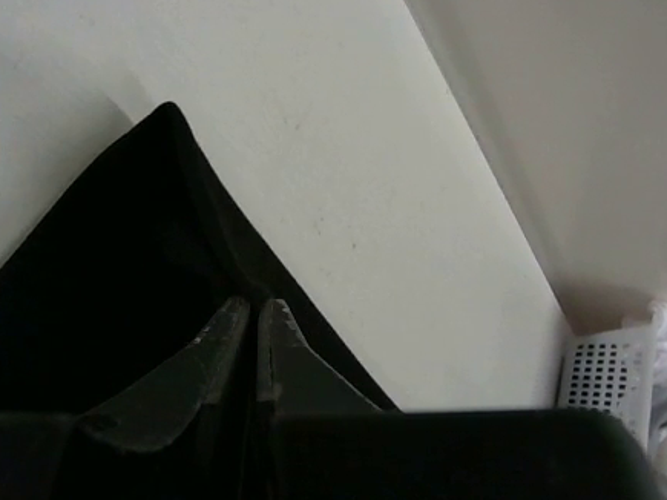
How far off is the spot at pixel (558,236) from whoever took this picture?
71.4 cm.
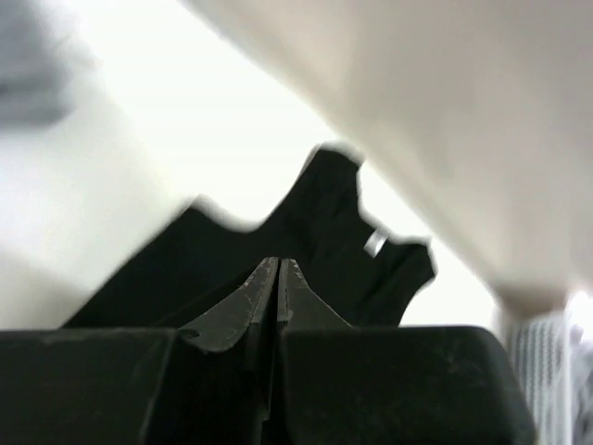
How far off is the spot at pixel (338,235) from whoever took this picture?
44.5 cm.
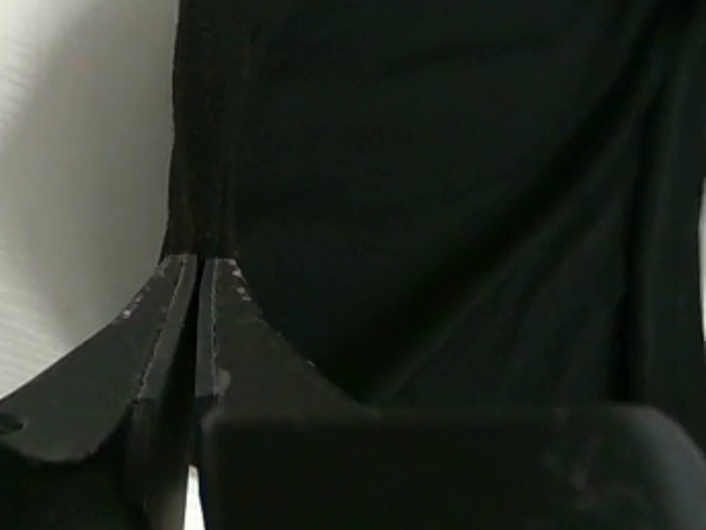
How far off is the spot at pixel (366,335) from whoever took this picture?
31.6 cm.
